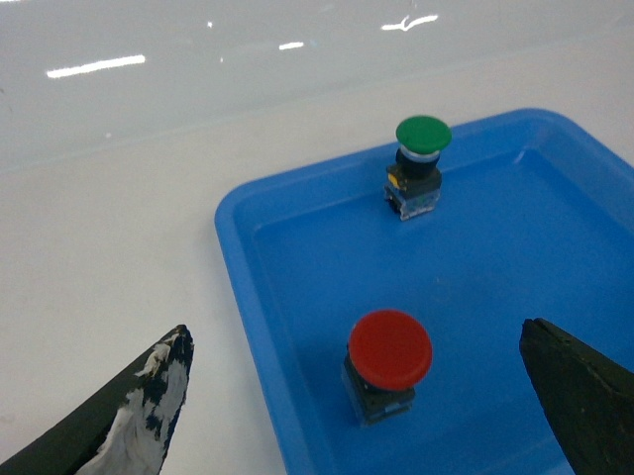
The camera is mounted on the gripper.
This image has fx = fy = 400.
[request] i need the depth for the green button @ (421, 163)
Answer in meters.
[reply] 0.283 metres.
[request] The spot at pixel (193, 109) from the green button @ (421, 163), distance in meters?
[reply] 0.264 metres.
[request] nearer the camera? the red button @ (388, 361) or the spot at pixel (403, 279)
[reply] The red button @ (388, 361).
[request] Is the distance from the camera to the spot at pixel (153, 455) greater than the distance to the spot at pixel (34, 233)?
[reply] No.
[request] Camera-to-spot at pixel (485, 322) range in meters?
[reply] 0.274 metres.
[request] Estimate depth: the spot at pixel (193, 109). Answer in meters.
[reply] 0.421 metres.
